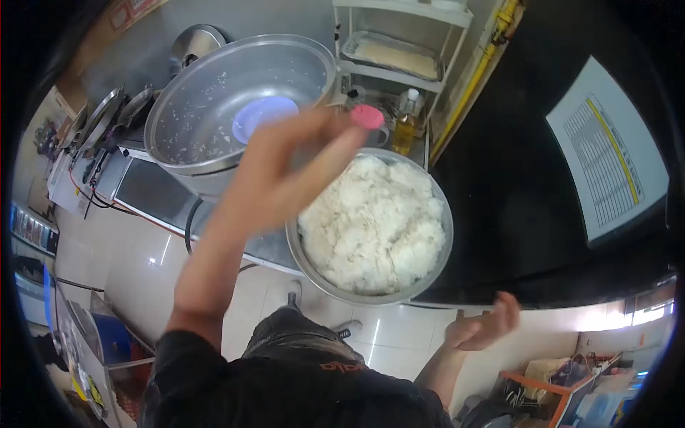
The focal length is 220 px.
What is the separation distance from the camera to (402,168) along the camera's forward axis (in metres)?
0.457

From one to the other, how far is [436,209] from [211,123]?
70.8cm

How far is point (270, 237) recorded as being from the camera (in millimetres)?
647

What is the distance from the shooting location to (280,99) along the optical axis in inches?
23.62

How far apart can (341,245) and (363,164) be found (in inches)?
7.09

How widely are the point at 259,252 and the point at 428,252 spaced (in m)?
0.489

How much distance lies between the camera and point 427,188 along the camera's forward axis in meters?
0.471

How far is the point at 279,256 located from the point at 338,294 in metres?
0.336

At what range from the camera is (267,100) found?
60.1 centimetres

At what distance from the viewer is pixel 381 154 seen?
51.2cm

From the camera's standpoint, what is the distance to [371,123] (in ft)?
2.133

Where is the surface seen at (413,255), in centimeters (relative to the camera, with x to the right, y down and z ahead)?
(12.5, 7.4, 40.3)

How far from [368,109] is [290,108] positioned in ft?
0.805

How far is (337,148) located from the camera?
0.144 m

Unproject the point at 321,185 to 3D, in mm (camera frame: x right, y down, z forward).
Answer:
(-18, -21, 142)

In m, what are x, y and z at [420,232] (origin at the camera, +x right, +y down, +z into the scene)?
(0.140, 0.030, 0.411)

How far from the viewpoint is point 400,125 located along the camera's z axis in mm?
658
